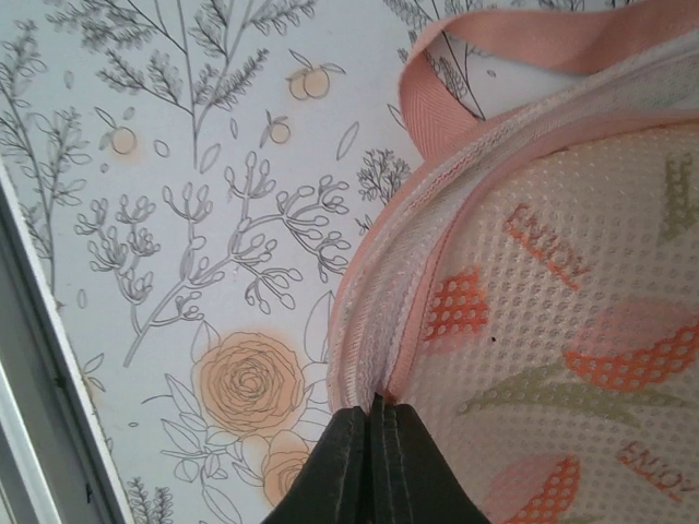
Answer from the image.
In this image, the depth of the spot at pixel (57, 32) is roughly 16.3 centimeters.
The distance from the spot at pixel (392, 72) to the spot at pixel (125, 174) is 9.8 centimeters.
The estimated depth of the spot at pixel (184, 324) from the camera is 16.9 centimeters.
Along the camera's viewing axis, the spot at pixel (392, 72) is 15.4 centimeters out.
